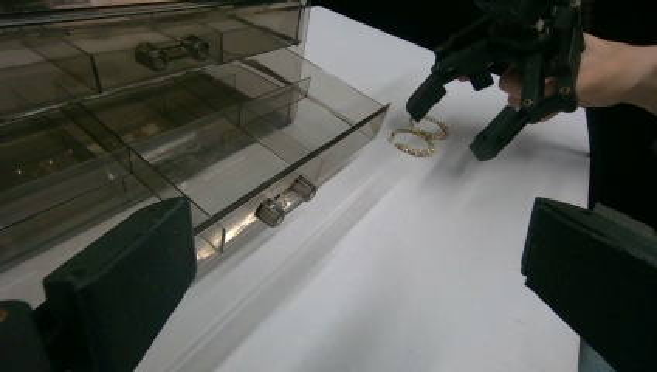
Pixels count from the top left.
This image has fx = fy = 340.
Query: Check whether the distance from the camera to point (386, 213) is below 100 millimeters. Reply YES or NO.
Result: NO
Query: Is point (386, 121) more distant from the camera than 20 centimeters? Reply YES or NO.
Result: YES
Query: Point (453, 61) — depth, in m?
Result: 0.294
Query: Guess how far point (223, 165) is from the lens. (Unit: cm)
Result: 24.5
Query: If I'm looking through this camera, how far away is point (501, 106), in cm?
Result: 43.4
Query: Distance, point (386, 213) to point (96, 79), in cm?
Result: 18.5
